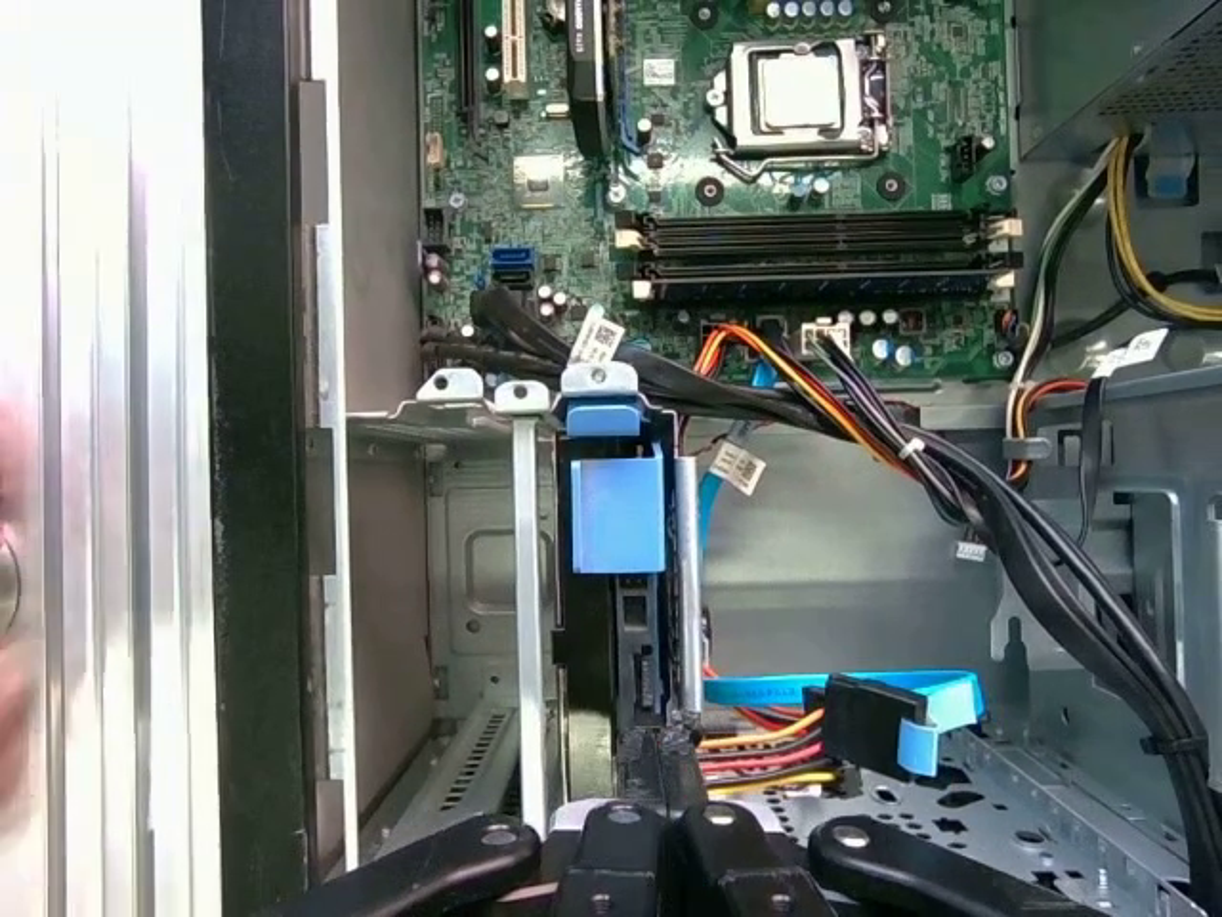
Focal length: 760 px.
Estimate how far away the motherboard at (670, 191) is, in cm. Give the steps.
True span ≈ 24.4 cm
Edges: (424, 191), (1011, 191)
Apparent span = 1011 − 424 = 587 px
Depth = focal length × true span ÷ apparent span = 760 × 24.4 ÷ 587 = 31.6 cm
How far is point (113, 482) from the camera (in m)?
0.338
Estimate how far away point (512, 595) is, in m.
0.329
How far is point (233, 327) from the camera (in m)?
0.158
